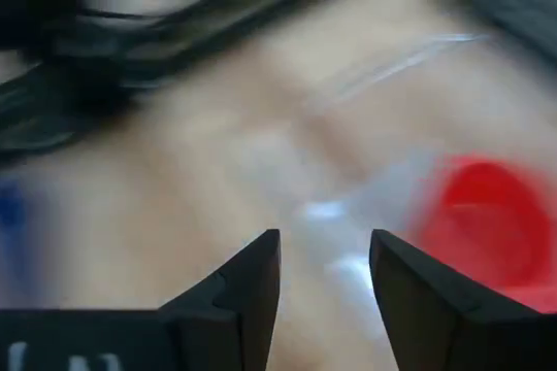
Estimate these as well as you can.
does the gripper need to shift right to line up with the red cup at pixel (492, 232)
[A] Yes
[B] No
A
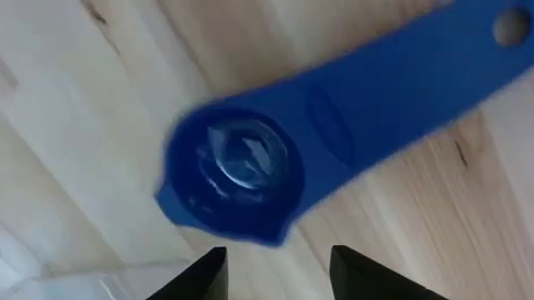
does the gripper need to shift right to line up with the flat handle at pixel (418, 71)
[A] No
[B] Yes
B
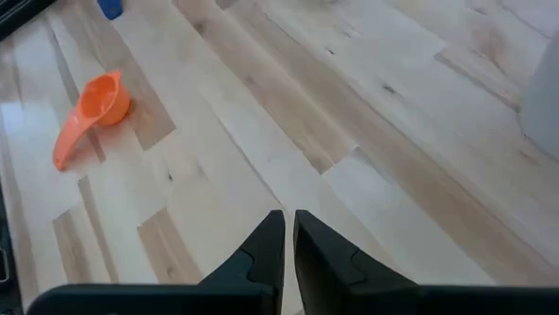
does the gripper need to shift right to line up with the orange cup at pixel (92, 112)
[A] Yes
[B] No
B
